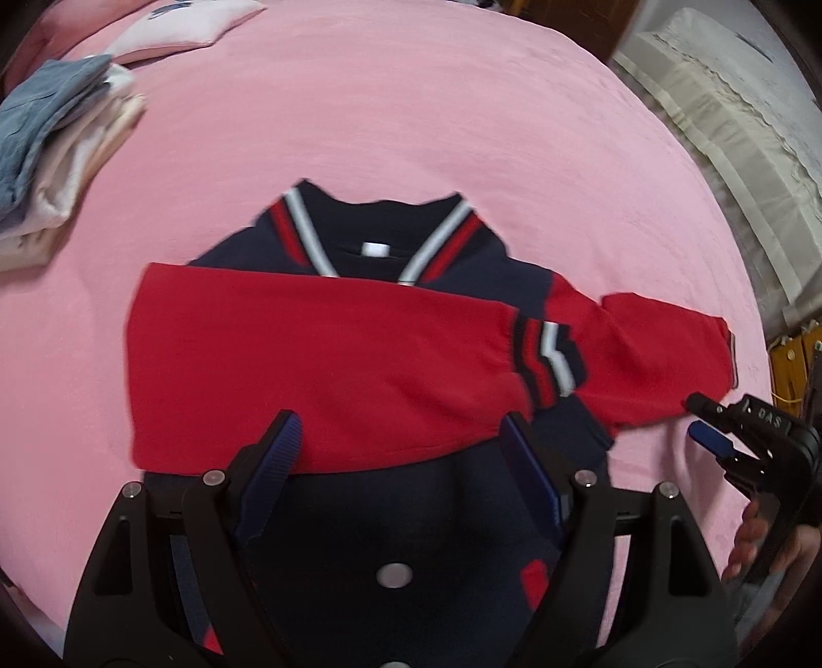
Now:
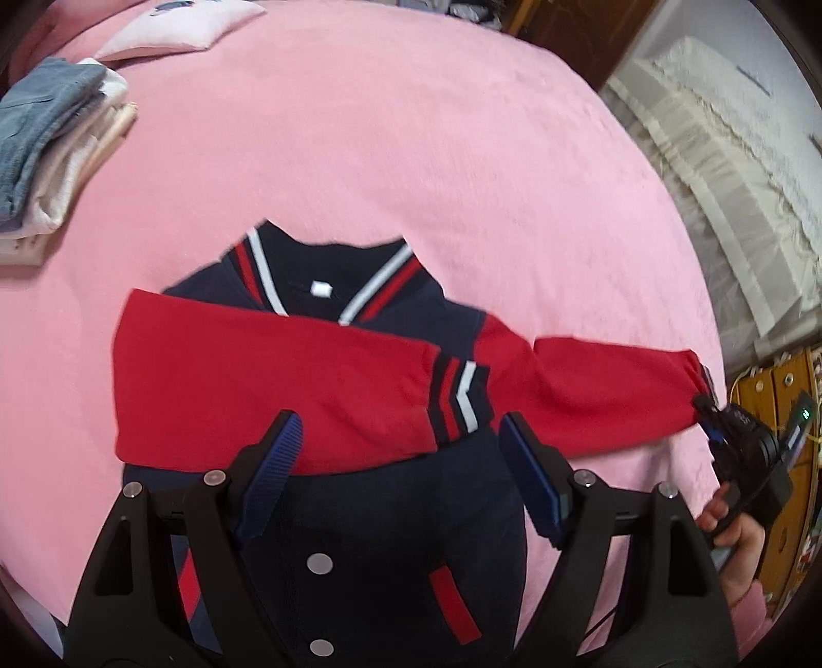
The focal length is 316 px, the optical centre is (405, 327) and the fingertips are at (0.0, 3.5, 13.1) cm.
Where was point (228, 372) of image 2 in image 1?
[268, 350]
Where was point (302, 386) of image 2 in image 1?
[362, 359]
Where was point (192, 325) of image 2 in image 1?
[223, 296]
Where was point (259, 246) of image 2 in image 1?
[298, 205]
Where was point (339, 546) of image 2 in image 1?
[415, 548]
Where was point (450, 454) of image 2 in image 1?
[544, 424]
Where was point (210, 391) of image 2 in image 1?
[246, 374]
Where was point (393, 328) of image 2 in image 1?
[461, 289]
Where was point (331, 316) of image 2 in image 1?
[390, 277]
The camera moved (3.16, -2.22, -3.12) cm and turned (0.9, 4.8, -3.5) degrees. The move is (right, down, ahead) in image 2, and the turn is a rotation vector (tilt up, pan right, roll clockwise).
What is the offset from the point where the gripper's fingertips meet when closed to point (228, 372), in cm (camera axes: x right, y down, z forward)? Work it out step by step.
In image 1: (268, 350)
Lens distortion: too large to triangulate
Depth ≈ 19.1 cm
Right of the camera ≈ -12.2 cm
Down from the camera ≈ 3.1 cm
From the fingertips = (right, down, depth) - fingertips = (-12.2, 3.1, 19.1) - (0.0, 3.5, 13.1) = (-12.2, -0.4, 6.0) cm
Would closing now pinch that exact spot? no
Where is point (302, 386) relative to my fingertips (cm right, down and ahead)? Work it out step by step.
In image 1: (362, 359)
Lens distortion: too large to triangulate
Depth ≈ 20.2 cm
Right of the camera ≈ -7.0 cm
Down from the camera ≈ 3.9 cm
From the fingertips = (right, down, depth) - fingertips = (-7.0, 3.9, 20.2) - (0.0, 3.5, 13.1) = (-7.0, 0.4, 7.1) cm
Would closing now pinch that exact spot? no
